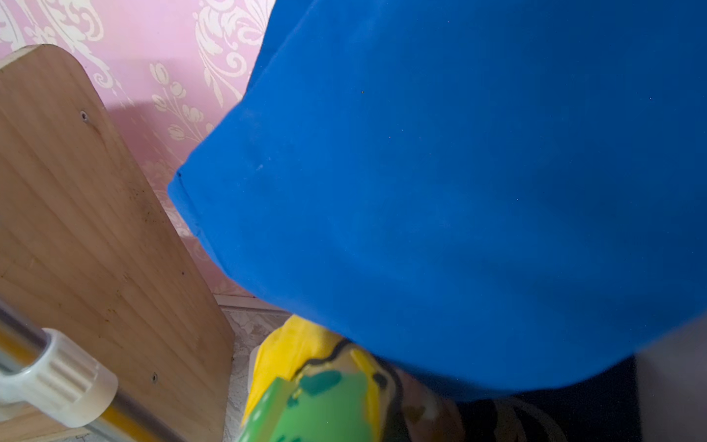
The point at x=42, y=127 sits 25.8 cm from the camera.
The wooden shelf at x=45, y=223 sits 25.0 cm from the camera.
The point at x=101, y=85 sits 41.9 cm from the camera.
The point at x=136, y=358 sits 33.3 cm from the camera.
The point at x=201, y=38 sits 35.7 cm from the camera.
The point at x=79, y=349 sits 17.8 cm from the camera.
